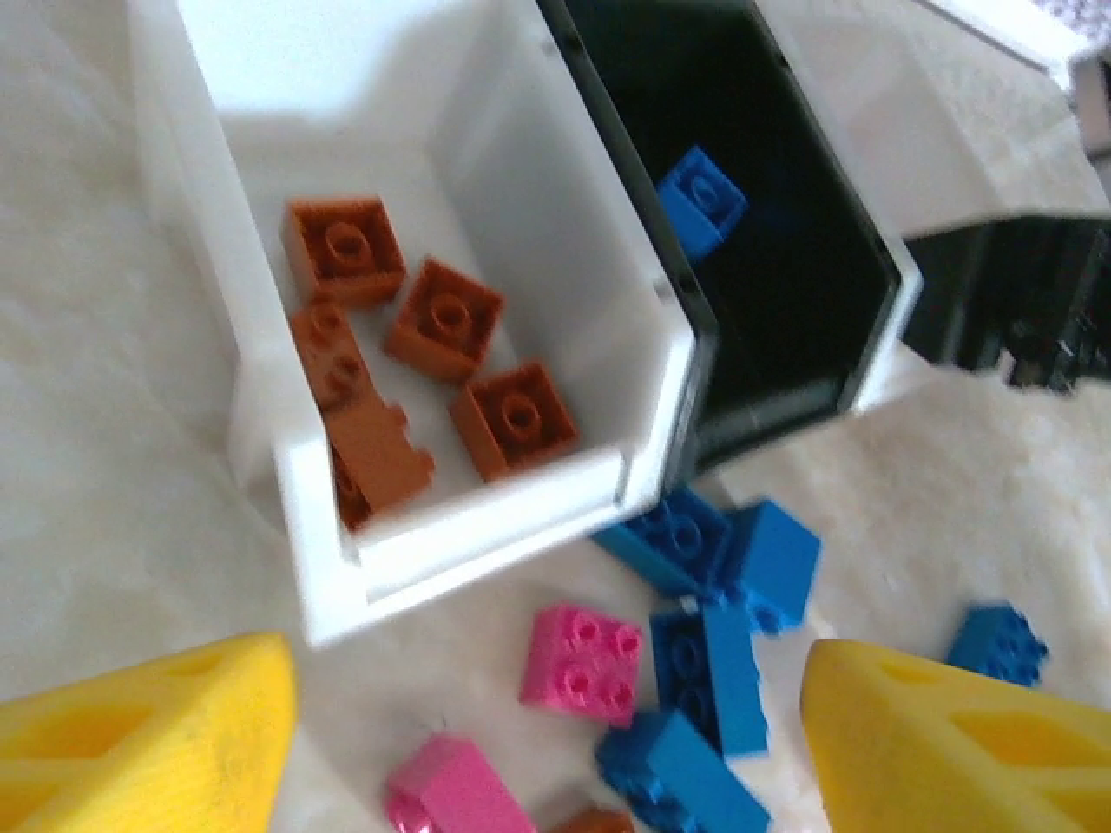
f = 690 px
Prompt: Find the distance between the blue brick located at (707, 675) and the camera.
Response: 22.9 cm

Prompt: How broad is the blocky pink plastic lego located at (584, 658)?
Response: 3.5 cm

Prompt: How broad is the blue brick located at (707, 675)?
Response: 3.7 cm

Prompt: depth check: the blue lego located at (997, 646) vs the blocky pink plastic lego located at (584, 658), which is farther
Response: The blue lego

